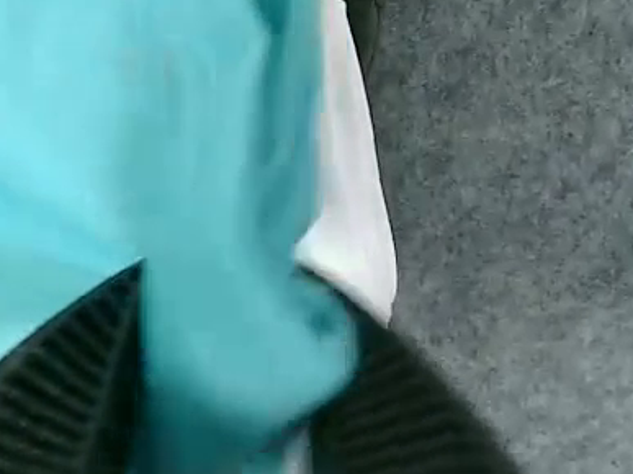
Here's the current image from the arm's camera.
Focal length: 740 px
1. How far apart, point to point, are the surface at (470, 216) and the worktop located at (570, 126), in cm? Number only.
3.7
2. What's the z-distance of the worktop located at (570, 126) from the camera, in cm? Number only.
21.8
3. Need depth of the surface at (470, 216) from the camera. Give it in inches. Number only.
8.7
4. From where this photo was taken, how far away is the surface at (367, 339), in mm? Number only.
114
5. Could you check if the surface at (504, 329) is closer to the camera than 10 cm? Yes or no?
No
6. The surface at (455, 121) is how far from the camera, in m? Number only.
0.217
